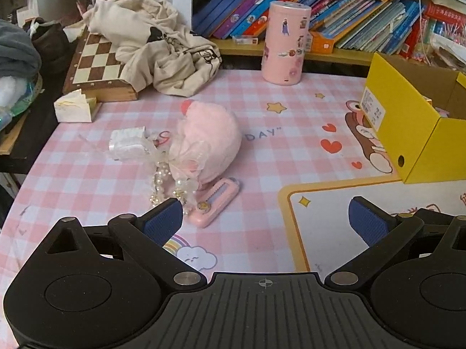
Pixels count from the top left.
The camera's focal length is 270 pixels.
Q1. Is the left half of the image free of the part of the cream garment near (155, 41)?
A1. no

Q2. With x increasing to the right across the image, is the x-coordinate of the pink sticker-covered canister near (286, 41) less than that of the pink plush toy near (208, 138)?
A2. no

Q3. When adding a border on one side to centre the chessboard near (97, 64), which side is left without a border, left or right?
A3. right

